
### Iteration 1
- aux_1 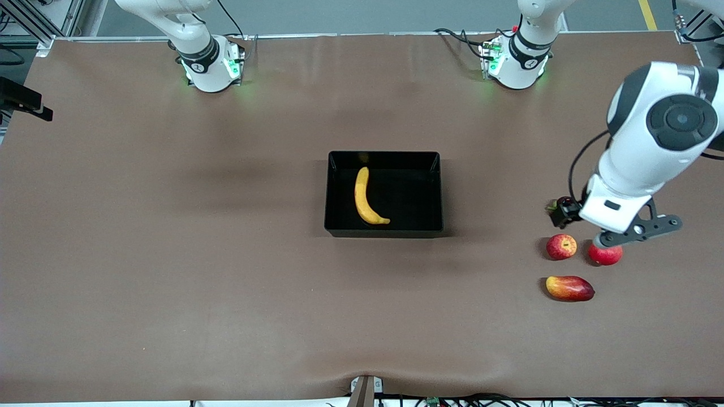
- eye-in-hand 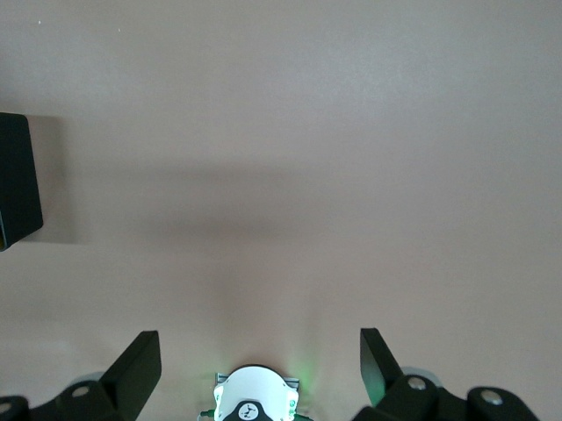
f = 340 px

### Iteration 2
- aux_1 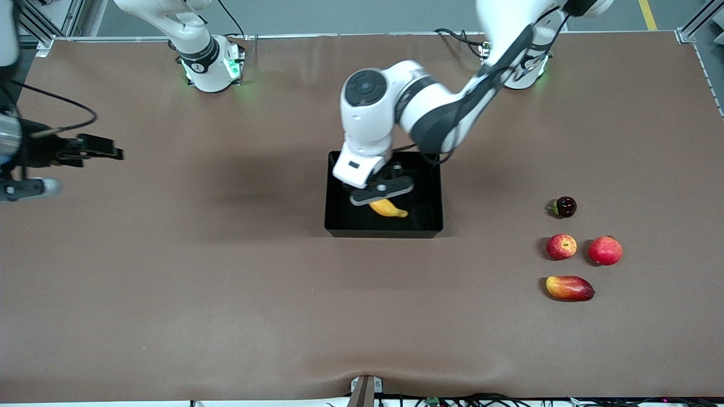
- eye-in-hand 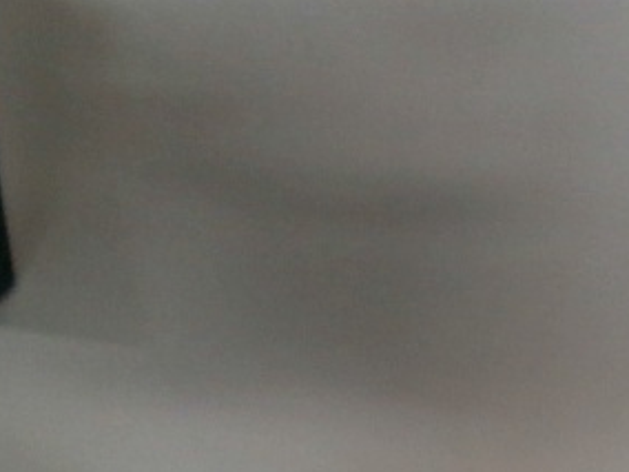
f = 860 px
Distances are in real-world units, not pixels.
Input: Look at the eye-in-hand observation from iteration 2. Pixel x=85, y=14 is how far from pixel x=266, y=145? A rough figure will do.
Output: Close to 140 mm.
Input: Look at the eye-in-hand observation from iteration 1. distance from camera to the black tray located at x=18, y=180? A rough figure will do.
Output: Approximately 596 mm.
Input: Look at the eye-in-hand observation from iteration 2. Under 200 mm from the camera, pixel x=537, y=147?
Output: No.
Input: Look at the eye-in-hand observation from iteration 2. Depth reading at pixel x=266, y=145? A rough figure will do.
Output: Roughly 576 mm.
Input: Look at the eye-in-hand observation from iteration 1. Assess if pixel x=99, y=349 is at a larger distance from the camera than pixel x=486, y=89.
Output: Yes.
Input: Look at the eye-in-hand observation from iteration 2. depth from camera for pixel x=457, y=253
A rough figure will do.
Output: Pixel x=457, y=253 sits about 556 mm away.
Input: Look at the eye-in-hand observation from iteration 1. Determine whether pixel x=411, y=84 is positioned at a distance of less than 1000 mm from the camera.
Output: Yes.
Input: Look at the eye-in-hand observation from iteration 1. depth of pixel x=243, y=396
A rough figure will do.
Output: Depth: 685 mm.
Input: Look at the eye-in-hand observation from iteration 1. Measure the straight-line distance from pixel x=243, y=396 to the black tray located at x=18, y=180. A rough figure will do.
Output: Looks like 589 mm.
